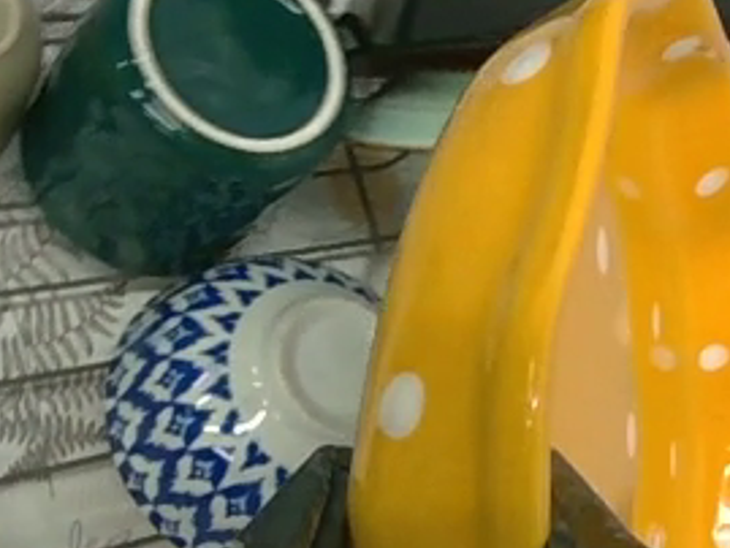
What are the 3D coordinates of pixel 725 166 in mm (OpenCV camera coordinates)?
(67, -20, 214)

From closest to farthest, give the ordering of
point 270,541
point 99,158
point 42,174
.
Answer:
1. point 270,541
2. point 99,158
3. point 42,174

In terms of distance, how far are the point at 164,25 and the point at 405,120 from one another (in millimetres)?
79

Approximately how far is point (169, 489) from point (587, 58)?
0.27m

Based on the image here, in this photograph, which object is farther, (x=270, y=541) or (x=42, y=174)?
(x=42, y=174)

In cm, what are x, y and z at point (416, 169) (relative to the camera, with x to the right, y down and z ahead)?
(2.3, -4.6, 52.2)

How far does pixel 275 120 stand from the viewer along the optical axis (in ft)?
1.18

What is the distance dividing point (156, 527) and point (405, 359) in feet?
1.01

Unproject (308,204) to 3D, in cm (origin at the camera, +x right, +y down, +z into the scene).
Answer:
(-2.3, -2.8, 48.7)

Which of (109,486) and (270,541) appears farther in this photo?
(109,486)

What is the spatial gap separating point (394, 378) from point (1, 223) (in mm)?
333

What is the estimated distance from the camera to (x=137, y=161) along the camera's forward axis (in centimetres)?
35.7

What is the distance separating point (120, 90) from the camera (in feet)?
1.13

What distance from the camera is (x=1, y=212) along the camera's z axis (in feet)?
1.39

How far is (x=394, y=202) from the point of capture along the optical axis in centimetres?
50.9

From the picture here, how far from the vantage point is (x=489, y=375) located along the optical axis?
4.35 inches

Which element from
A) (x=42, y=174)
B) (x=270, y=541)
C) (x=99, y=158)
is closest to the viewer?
(x=270, y=541)

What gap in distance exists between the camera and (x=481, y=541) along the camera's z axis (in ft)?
0.35

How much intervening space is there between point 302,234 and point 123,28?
0.502 feet

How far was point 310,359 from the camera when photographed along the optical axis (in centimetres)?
37.0

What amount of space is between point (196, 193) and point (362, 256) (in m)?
0.14

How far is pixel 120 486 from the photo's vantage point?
15.98 inches
